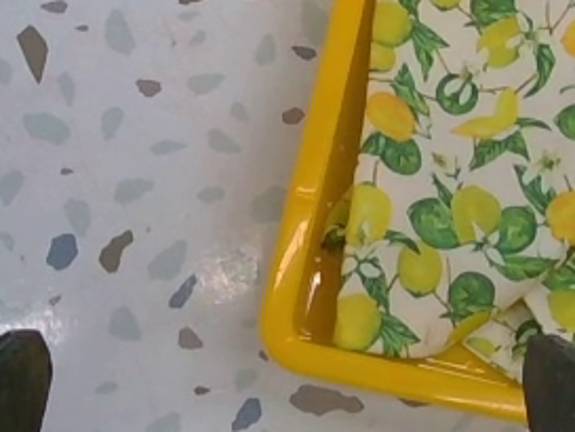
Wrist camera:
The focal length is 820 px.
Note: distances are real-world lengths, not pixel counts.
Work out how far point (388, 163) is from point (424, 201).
The distance is about 0.021 m.
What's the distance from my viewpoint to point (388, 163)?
Close to 0.332 m.
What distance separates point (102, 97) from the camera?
It's 0.367 m away.
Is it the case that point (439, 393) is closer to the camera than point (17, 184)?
yep
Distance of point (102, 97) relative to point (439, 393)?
I'd say 0.193 m.
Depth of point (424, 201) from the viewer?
I'd estimate 0.330 m.
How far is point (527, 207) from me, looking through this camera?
Maybe 0.333 m.
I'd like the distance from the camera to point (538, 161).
That's 0.336 m.
